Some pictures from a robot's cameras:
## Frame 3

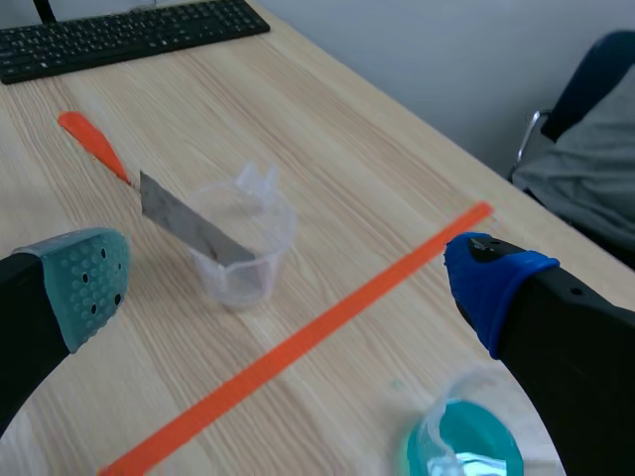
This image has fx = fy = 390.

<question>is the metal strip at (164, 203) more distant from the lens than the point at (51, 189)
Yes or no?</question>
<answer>no</answer>
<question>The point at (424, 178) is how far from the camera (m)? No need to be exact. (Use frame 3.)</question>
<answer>0.50m</answer>
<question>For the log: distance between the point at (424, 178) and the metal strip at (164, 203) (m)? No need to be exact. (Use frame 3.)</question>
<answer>0.33m</answer>
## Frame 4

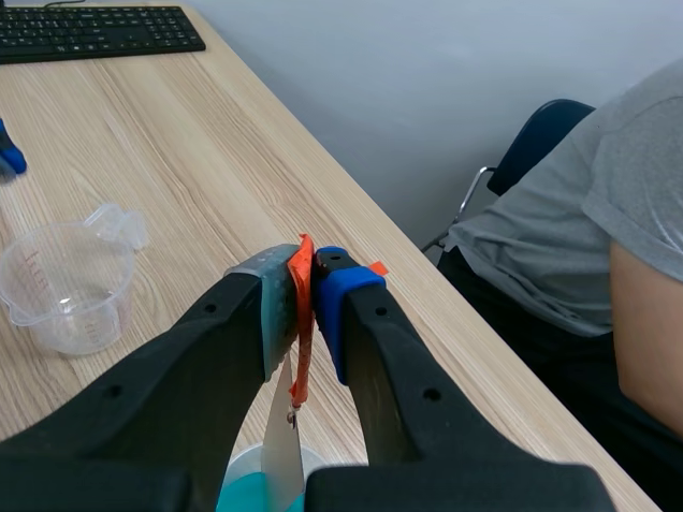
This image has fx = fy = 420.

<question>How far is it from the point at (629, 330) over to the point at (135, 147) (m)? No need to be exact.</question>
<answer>0.65m</answer>
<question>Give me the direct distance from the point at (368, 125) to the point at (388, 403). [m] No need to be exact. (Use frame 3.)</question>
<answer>0.38m</answer>
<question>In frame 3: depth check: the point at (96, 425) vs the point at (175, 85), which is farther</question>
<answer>the point at (175, 85)</answer>
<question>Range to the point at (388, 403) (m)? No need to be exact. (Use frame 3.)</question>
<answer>0.32m</answer>
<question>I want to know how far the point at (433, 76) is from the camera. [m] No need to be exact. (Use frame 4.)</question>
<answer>0.83m</answer>
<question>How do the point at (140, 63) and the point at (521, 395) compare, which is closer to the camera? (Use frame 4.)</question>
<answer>the point at (521, 395)</answer>
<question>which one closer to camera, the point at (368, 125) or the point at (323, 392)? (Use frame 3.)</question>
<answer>the point at (323, 392)</answer>
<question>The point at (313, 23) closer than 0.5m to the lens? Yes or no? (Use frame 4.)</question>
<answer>no</answer>
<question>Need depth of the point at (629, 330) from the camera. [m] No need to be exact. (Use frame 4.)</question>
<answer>0.50m</answer>
